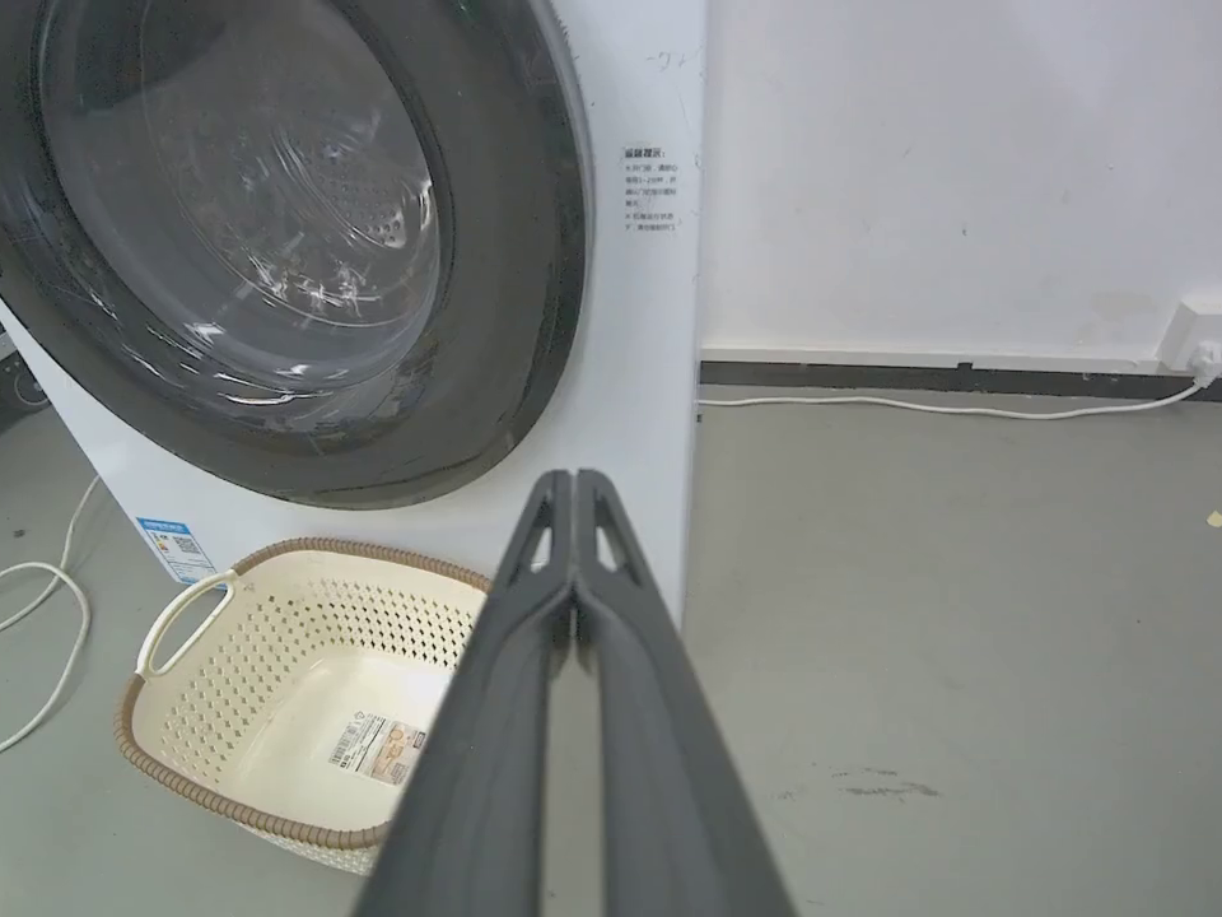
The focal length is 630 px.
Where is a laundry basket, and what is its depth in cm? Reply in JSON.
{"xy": [275, 721], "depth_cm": 62.8}
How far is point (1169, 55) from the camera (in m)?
0.650
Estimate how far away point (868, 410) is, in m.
0.941
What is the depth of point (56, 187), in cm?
44.8
